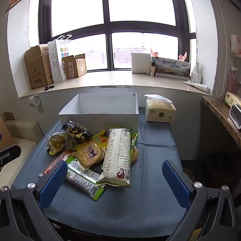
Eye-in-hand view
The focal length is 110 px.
- the point at 161,212 z-depth (inches): 8
- the long white pack at 118,157 or the point at 73,102 in front: long white pack at 118,157
- deeper of the point at 144,162 and the point at 48,73: point at 48,73
- camera proximity the point at 92,84 vs the point at 153,219: point at 153,219
- the point at 72,212 distance from lens (inches): 8
- real distance the long white pack at 118,157 to the point at 72,212 (inches): 7
- Euclidean distance the point at 144,162 to the point at 48,73 (inches): 39
